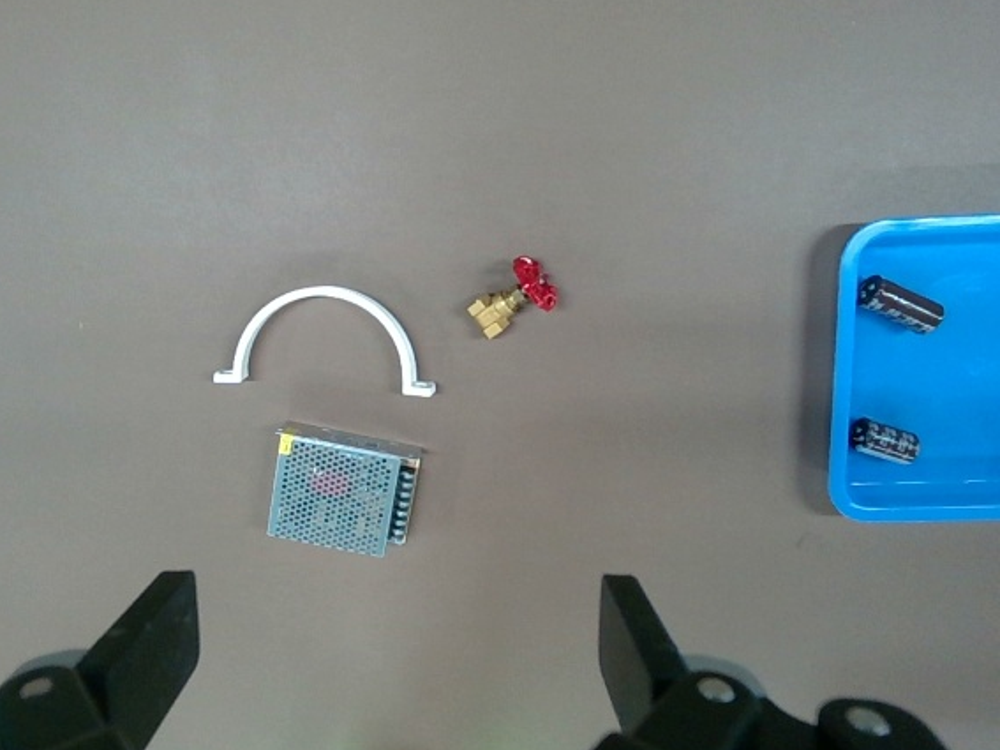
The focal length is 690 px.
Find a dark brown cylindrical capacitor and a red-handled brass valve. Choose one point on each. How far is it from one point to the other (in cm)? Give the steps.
Dark brown cylindrical capacitor: at (884, 297), depth ~ 56.8 cm
Red-handled brass valve: at (492, 309), depth ~ 59.1 cm
Gap in the image plane ~ 32.7 cm
Depth gap = 59.1 - 56.8 = 2.3 cm
Straight-line distance = sqrt(gap in the image plane**2 + depth gap**2) = sqrt(32.7**2 + 2.3**2) = 32.8 cm
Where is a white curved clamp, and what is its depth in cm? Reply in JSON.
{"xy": [230, 376], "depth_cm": 61.2}
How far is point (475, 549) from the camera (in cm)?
65.3
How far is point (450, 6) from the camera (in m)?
0.574
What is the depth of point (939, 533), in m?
0.627
